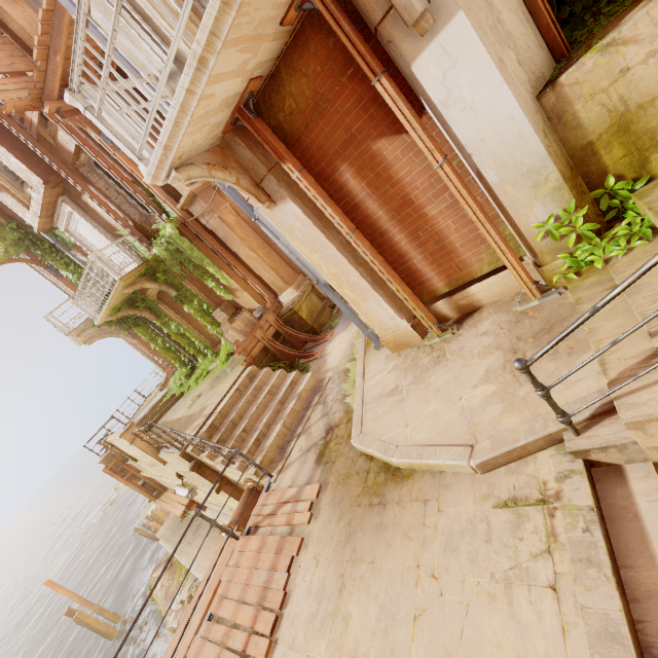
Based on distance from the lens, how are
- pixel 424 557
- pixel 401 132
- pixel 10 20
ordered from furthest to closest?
pixel 10 20 > pixel 401 132 > pixel 424 557

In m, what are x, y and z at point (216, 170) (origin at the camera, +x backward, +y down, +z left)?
(-4.39, -2.12, 1.50)

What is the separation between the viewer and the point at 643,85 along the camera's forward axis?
3002mm

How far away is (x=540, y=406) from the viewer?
10.8 ft

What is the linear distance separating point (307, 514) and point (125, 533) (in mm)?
42803

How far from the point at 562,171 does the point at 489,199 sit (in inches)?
32.9

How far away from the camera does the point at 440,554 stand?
316cm

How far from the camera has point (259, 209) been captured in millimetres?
5117

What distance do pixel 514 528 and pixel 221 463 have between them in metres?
5.95

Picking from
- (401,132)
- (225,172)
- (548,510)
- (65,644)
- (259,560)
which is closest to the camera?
(548,510)

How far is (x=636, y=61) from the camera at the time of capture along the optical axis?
9.58ft

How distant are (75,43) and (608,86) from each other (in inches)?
204

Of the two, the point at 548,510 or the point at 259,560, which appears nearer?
the point at 548,510

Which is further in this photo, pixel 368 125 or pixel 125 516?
pixel 125 516

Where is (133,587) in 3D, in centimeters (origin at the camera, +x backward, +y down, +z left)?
(-2498, 1964, 1487)

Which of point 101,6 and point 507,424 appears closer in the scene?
point 507,424

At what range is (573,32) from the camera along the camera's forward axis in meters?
3.66

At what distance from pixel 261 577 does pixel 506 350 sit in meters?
4.57

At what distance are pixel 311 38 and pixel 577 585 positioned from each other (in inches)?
224

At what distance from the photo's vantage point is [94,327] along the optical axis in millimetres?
14891

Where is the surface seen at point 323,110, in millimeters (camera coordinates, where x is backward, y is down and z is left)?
(-4219, -2802, 73)

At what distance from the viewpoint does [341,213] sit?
4684mm

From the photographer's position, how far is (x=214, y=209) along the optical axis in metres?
10.1
